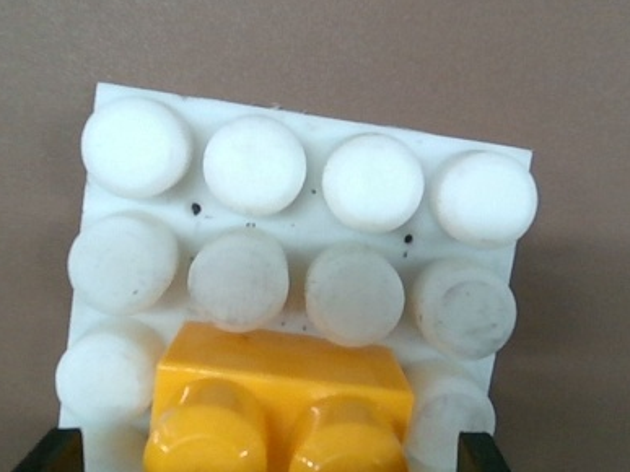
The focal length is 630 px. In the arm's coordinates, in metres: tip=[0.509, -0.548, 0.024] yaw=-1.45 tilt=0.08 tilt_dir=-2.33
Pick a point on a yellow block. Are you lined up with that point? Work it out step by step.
Yellow block: pixel (277, 433)
Spot straight below the gripper: (273, 444)
Error right in the picture ≈ 0.002 m
Error up in the picture ≈ 0.009 m
Picture right, in the arm's axes = (cos(yaw), sin(yaw)) = (cos(-1.45), sin(-1.45)) = (0.121, -0.993)
Picture up, in the arm's axes = (-sin(yaw), cos(yaw)) = (0.993, 0.121)
Move = error right · picture right + error up · picture up = 0.002 · (0.121, -0.993) + 0.009 · (0.993, 0.121) = (0.009, -0.001) m
New position = tip + move = (0.509, -0.548) + (0.009, -0.001) = (0.518, -0.549) m
Distance to move = √(0.009² + (-0.001)²) = 0.009 m
Lined up (within 0.02 m)? 0.009 < 0.02, so yes
